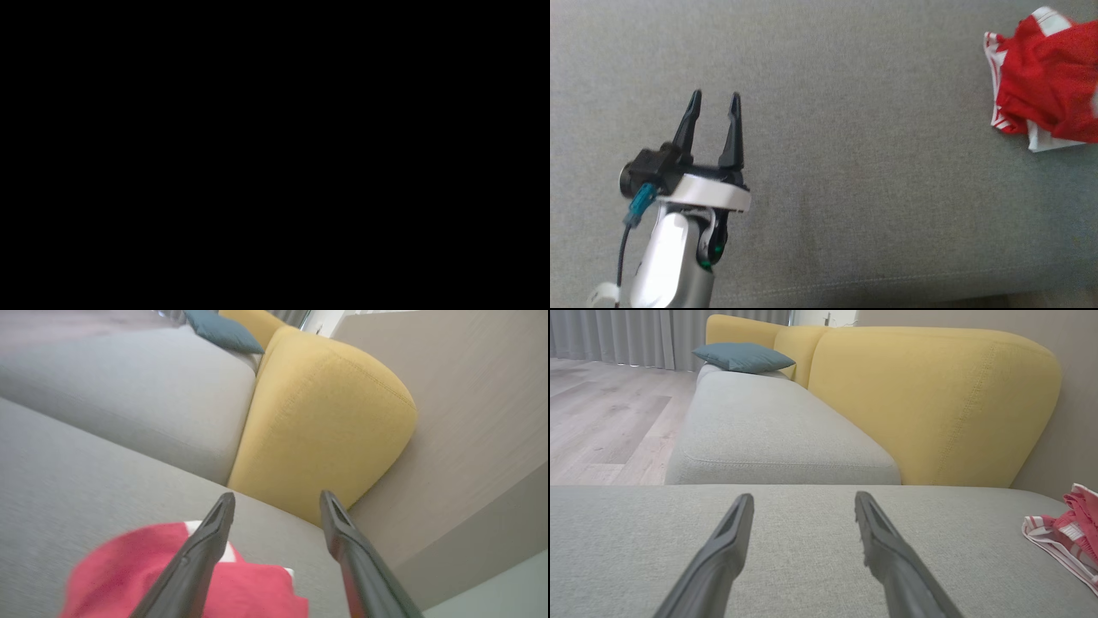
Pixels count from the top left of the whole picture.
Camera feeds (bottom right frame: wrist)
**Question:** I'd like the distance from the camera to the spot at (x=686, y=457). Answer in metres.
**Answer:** Estimated at 0.505 m.

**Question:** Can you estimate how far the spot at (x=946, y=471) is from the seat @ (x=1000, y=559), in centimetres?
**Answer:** I get 37.2 cm.

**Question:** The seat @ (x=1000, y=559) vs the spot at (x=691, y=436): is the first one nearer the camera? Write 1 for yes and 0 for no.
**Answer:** 1

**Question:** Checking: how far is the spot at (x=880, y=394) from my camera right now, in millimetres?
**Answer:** Roughly 866 mm from the viewpoint.

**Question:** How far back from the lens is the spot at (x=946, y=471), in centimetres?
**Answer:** It's about 65.9 cm away.

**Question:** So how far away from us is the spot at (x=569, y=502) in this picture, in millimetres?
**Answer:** Roughly 271 mm from the viewpoint.

